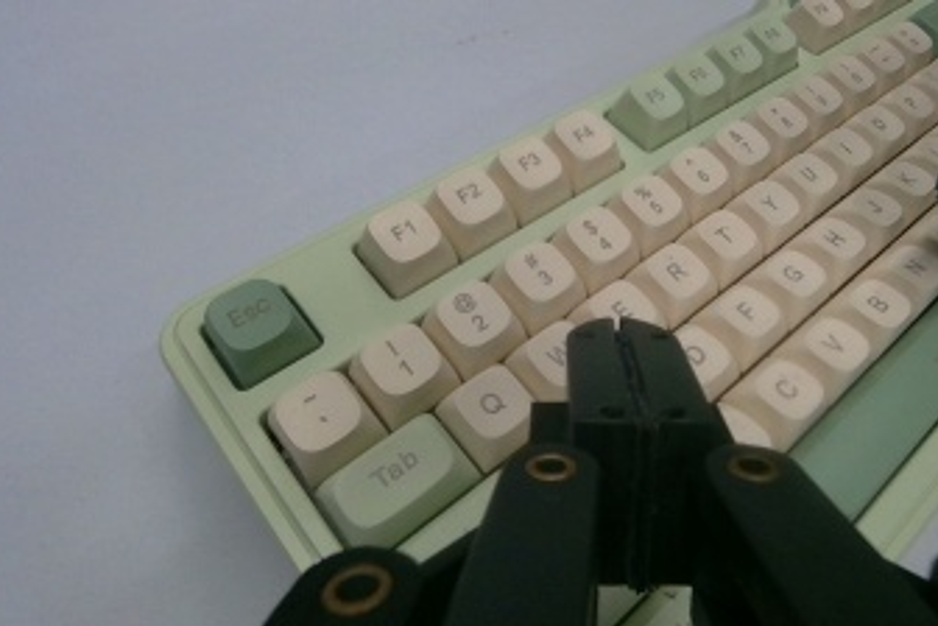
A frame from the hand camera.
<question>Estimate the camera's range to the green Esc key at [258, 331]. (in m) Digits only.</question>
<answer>0.124</answer>
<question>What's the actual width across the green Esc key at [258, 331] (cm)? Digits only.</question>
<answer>1.8</answer>
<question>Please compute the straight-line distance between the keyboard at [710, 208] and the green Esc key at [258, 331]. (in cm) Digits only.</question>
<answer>11.5</answer>
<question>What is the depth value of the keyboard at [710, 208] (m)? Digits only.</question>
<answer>0.164</answer>
